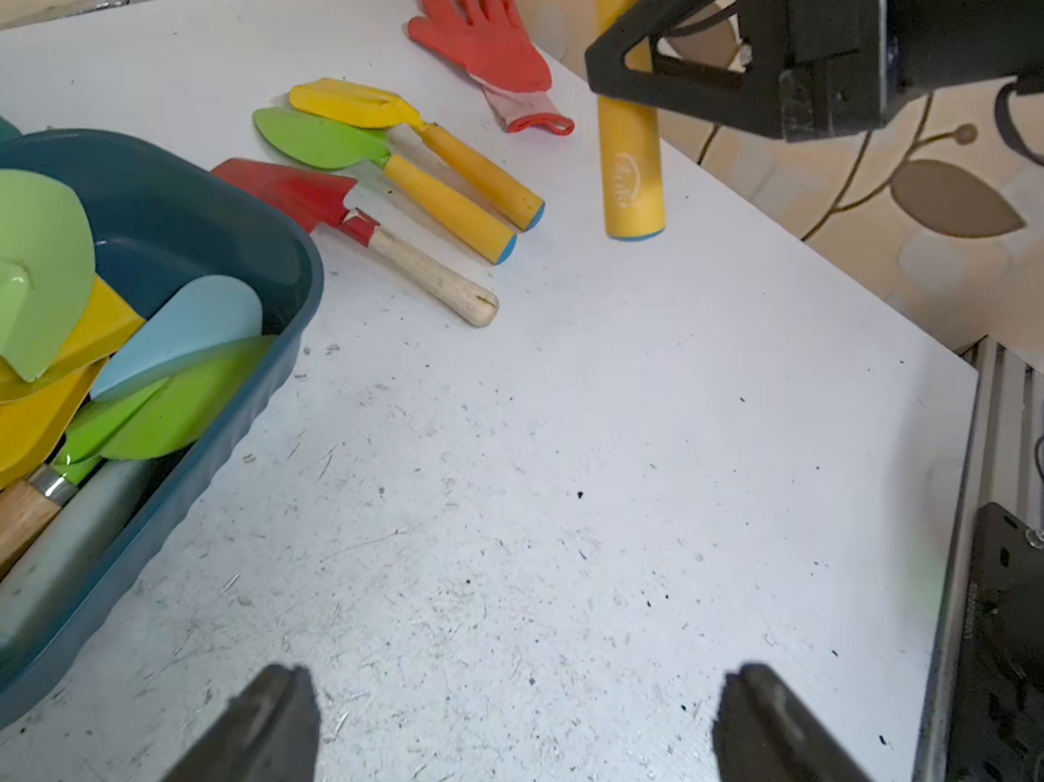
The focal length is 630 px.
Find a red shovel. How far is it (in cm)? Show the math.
Pixel: (307, 194)
Edge pixels: (249, 159), (497, 300)
Apparent size = √((497 − 249)² + (300 − 159)²) = 285 px
Actual size ≈ 18.8 cm
Distance from the camera = focal length × actual size / apparent size = 630 × 18.8 / 285 = 41.6 cm
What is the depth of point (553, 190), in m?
0.524
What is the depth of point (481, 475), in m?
0.346
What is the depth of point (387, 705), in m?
0.268
